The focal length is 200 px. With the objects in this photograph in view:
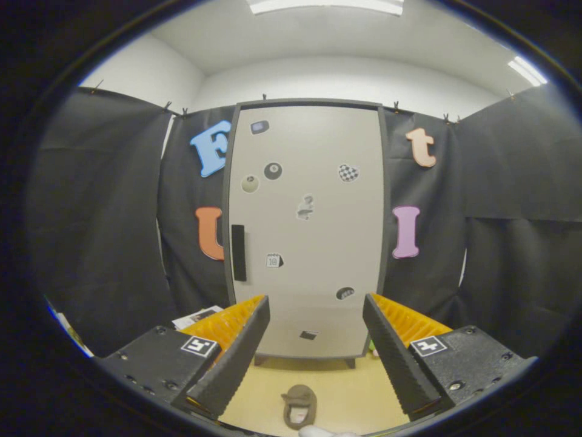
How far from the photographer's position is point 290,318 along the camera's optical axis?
0.47 meters

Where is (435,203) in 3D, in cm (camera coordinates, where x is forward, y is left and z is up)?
(94.7, -87.2, 10.9)

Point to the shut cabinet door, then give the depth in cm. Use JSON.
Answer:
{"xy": [307, 230], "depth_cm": 45.6}

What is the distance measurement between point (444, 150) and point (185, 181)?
170.4 centimetres

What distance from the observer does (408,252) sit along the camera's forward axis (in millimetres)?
959

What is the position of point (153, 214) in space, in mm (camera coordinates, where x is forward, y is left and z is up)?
(1015, 884, 32)

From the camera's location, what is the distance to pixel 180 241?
42.04 inches

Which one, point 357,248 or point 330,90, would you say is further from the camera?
point 330,90

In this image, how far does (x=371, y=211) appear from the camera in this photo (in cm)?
43.3

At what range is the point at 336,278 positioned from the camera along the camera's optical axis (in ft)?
1.49

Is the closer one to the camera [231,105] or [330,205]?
[330,205]

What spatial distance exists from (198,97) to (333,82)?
1.15 metres

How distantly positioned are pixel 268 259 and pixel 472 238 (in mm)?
1127

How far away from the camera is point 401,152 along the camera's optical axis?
974 millimetres

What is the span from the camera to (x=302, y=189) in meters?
0.45

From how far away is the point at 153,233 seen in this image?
1.00 meters

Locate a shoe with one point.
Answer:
(299, 405)

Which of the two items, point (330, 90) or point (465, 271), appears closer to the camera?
point (465, 271)

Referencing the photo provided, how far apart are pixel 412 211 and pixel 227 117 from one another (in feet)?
4.41
